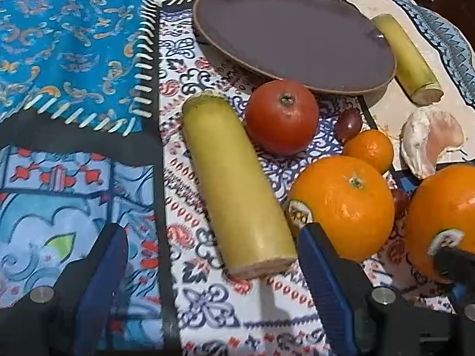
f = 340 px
In reality, the red fruit at pixel (281,115) is 47 millimetres wide.
Relative to the camera, the red fruit at pixel (281,115) sits at a depth of 199 millimetres.
The real-world distance between the patchwork cloth at pixel (16,120) and the red fruit at pixel (281,115) is approximately 168 millimetres.
